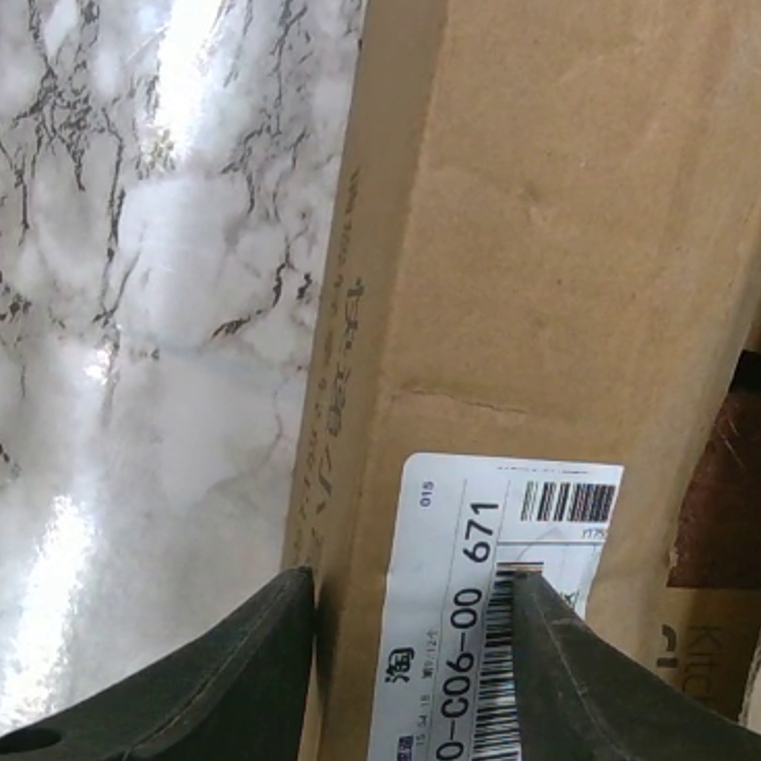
How far apart sideways are the gripper tips and the white label at column 480, row 520, and in what direction? [centimetres] right by 1.3 cm
How much more forward travel do the fingers need to be level with the box at column 563, row 218? [centimetres] about 3.4 cm
Must the end effector translate rightward to align with the box at column 563, row 218? Answer yes or no. yes
